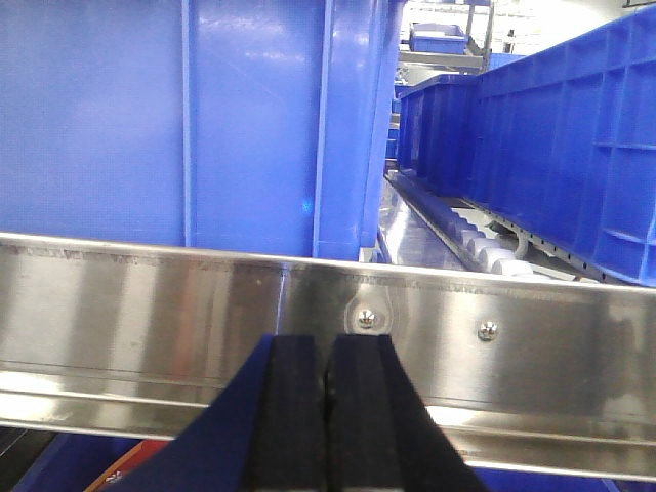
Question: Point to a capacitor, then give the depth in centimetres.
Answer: not in this picture

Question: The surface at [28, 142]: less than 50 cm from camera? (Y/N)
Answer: Y

